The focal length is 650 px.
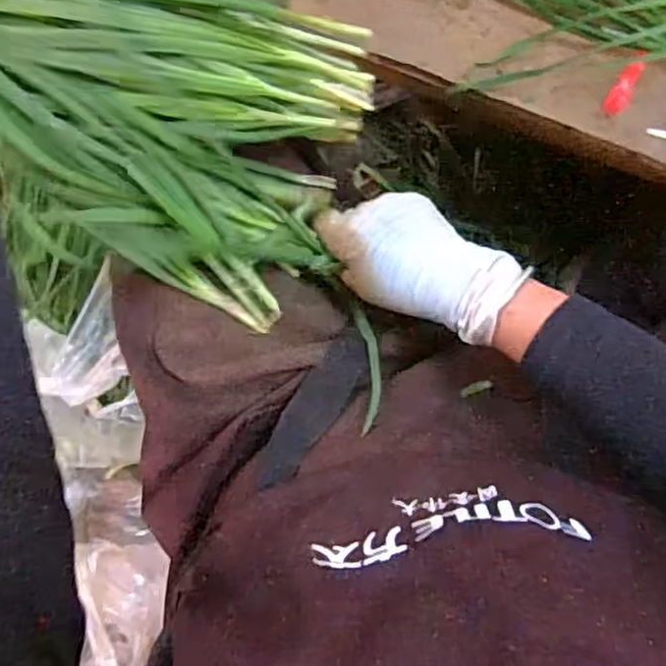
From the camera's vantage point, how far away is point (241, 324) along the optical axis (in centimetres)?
48.2

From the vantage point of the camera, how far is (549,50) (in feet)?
1.708

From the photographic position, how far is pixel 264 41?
1.430 feet

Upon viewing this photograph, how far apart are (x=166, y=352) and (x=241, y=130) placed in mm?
165

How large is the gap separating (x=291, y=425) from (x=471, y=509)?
0.164 m

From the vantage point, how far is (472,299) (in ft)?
1.324

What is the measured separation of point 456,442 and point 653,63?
371mm

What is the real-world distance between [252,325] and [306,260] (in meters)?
0.060

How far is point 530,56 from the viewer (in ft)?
1.722

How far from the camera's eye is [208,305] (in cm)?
47.5

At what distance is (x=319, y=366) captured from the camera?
48.0cm

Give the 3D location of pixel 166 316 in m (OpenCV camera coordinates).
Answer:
(-0.115, -0.015, 0.481)

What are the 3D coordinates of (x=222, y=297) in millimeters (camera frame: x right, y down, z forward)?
(-75, -28, 470)

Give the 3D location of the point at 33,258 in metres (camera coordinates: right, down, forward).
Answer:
(-0.335, -0.090, 0.780)

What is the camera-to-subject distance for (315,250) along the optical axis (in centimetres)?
46.2

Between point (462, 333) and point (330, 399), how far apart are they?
0.359 ft

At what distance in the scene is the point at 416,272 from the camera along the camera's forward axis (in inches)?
16.69

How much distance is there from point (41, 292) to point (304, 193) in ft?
1.473
